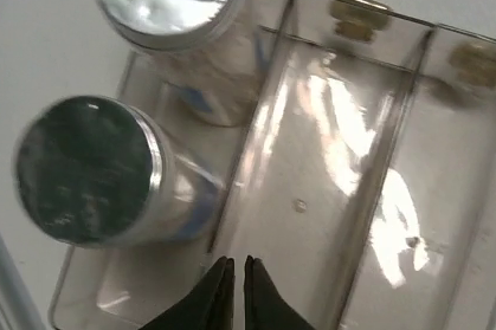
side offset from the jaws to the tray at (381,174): 3 inches to the right.
